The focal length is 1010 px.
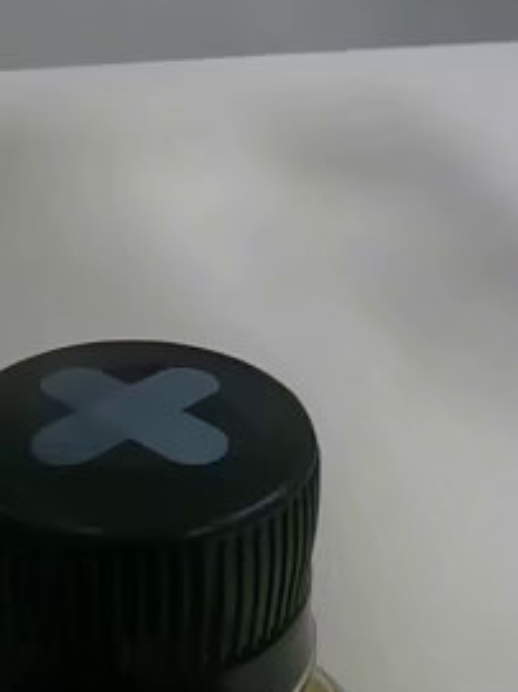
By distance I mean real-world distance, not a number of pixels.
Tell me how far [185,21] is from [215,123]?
3.500 ft

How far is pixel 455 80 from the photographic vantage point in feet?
3.14

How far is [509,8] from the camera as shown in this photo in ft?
6.43

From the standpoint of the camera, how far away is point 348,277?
0.60 metres

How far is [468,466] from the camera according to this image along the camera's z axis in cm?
43.5

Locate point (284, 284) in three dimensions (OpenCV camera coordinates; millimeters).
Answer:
(13, -34, 585)

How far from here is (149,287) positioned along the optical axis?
57.6 centimetres

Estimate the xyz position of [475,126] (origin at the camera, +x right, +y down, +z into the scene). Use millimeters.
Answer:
(169, -172, 844)

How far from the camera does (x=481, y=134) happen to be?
0.82 meters

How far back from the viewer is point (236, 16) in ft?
6.07

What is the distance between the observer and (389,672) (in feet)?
1.08

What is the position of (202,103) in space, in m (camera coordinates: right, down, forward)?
(-0.051, -0.208, 0.895)

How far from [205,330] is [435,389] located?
123 mm

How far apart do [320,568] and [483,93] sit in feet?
2.12

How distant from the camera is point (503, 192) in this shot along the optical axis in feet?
2.34

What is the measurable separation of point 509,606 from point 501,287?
265 millimetres

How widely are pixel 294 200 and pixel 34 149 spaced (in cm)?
22.3

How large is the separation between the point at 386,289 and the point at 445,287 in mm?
33
